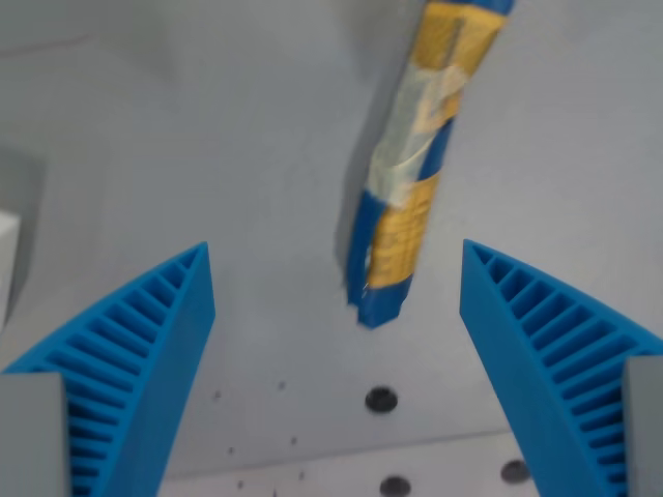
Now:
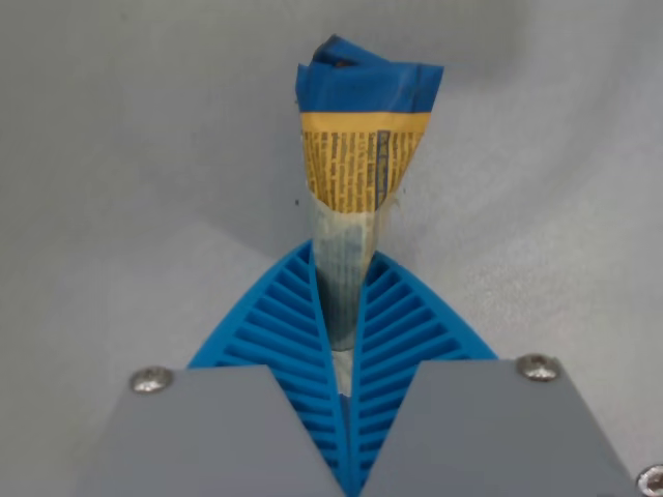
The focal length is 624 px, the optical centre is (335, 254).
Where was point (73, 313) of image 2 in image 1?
[220, 148]
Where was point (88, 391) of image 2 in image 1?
[218, 214]
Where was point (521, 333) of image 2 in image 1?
[550, 209]
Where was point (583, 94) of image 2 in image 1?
[626, 28]
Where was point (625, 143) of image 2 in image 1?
[649, 69]
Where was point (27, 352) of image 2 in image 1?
[178, 175]
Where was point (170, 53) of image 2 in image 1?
out of view
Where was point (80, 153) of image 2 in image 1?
[255, 20]
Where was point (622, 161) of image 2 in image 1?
[645, 83]
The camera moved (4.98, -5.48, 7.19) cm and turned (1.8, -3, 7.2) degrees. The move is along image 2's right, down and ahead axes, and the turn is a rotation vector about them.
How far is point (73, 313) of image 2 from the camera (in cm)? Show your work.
Match in image 1: (220, 148)
Lens distortion: small
With the camera's turn undone = (220, 148) rotated by (-1.8, 3, -7.2) degrees = (243, 182)
Disparity in x = 243 - 73 = 170 px
Pixels from centre = 243 - 335 = -92 px
Depth = (focal length * move right - pixels from centre * move ahead) / disparity = (624 * 4.98 - (-92) * 7.19) / 170 = (3107.52 - (-661.48)) / 170 = 3769 / 170 = 22.2 cm
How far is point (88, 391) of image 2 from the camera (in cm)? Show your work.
Match in image 1: (218, 214)
Lens distortion: small
With the camera's turn undone = (218, 214) rotated by (-1.8, 3, -7.2) degrees = (249, 247)
Disparity in x = 249 - 88 = 161 px
Pixels from centre = 249 - 335 = -86 px
Depth = (focal length * move right - pixels from centre * move ahead) / disparity = (624 * 4.98 - (-86) * 7.19) / 161 = (3107.52 - (-618.34)) / 161 = 3725.86 / 161 = 23.1 cm
